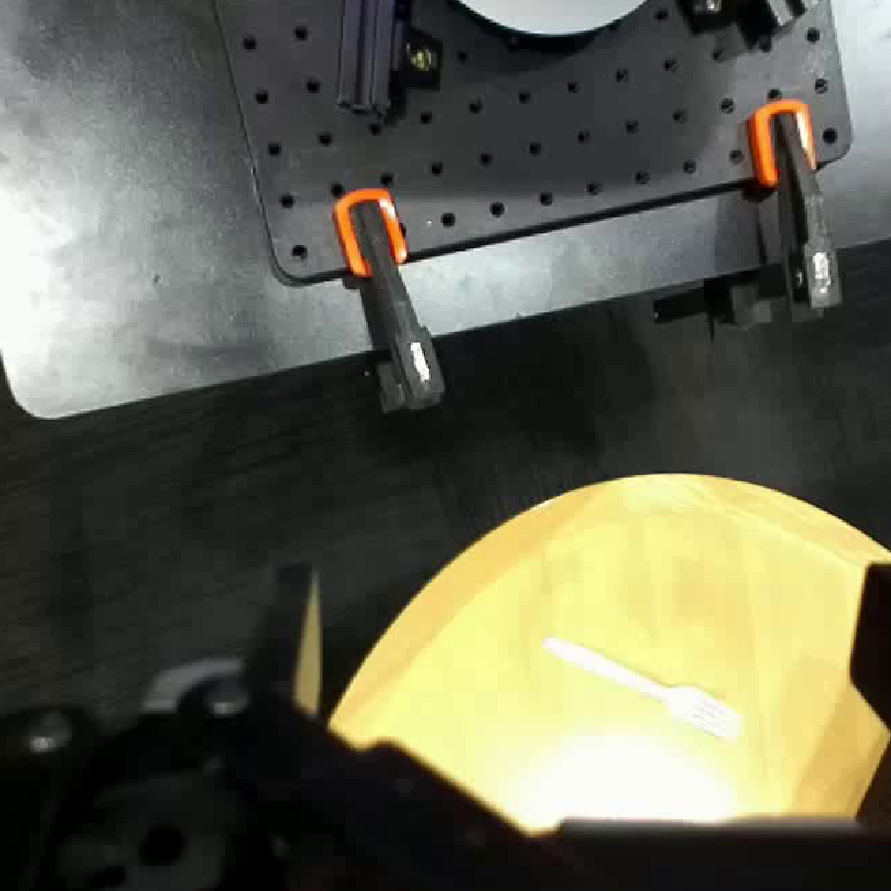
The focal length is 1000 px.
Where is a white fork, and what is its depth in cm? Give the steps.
Pixel: (694, 707)
Endpoints: (557, 637), (742, 730)
Size in the image = √((742 - 557)² + (730 - 637)²) = 207 px
Physical size ≈ 16.4 cm
Distance = focal length × physical size / size in the image = 1000 × 16.4 / 207 = 79.2 cm
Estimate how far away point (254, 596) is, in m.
1.243
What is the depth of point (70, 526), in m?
1.218
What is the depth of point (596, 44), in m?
0.488
